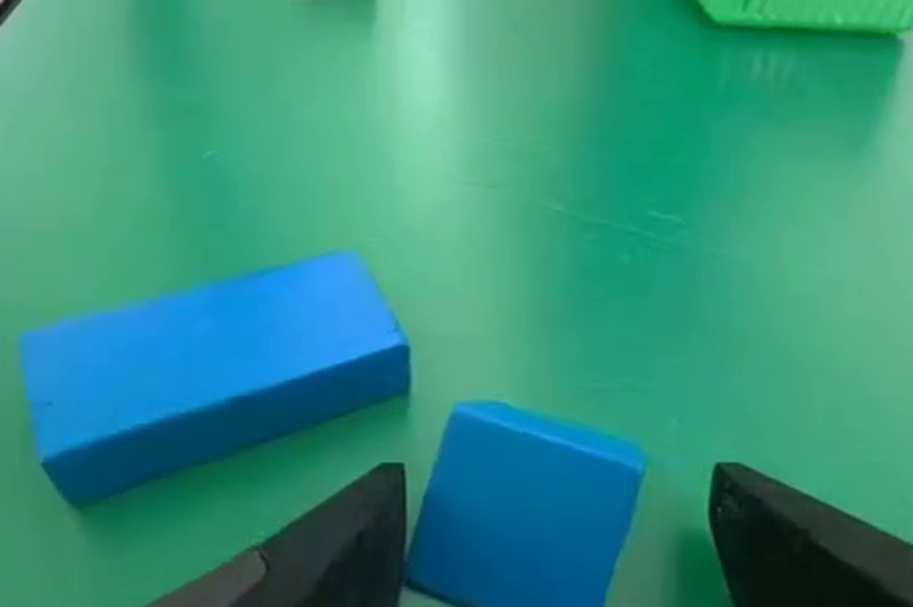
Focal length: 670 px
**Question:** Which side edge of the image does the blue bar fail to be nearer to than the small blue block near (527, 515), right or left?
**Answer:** Right

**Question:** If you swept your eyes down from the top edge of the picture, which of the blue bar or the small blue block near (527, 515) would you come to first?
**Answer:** The blue bar

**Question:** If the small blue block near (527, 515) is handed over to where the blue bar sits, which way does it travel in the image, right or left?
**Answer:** Left

